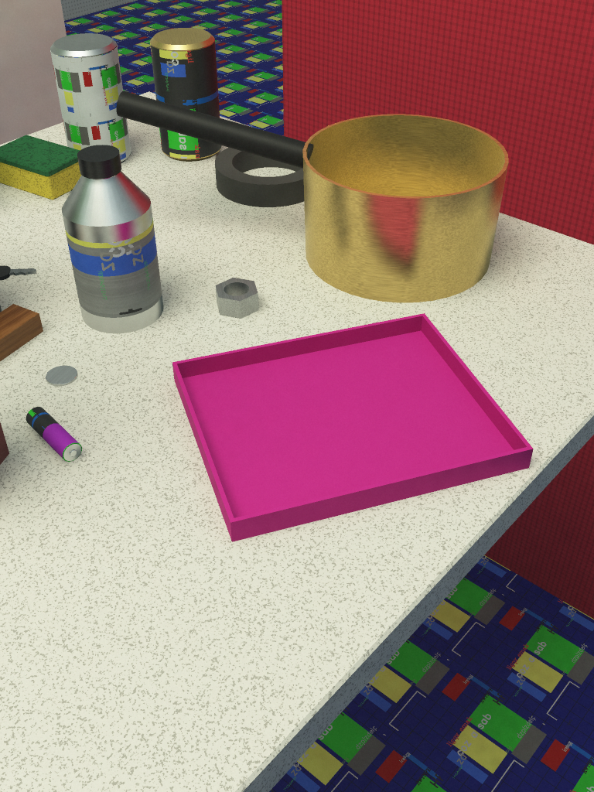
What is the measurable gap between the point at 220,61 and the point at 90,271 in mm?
3229

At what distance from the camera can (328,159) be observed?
776 millimetres

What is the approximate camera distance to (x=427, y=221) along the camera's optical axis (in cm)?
66.4

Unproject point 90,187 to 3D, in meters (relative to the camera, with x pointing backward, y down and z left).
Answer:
(-0.621, -0.150, 0.149)

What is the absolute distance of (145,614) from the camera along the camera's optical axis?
471 millimetres

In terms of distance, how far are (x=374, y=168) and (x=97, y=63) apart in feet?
0.971

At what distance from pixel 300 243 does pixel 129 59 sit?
317.9cm

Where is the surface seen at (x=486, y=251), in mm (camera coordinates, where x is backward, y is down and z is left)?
(-723, -121, -159)

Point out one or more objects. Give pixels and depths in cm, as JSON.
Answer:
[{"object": "can", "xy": [90, 91], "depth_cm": 86.4}, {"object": "nut", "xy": [237, 298], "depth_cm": 68.8}]

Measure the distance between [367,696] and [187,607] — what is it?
913 mm

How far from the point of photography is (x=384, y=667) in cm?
134.5

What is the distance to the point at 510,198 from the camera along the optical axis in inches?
44.69

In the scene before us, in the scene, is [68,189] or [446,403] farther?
[68,189]

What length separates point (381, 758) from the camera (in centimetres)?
123.0

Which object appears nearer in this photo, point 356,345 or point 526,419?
point 526,419

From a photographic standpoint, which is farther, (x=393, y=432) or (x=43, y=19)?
(x=43, y=19)

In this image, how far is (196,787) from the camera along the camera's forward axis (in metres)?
0.396

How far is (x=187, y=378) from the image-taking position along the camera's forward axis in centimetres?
63.0
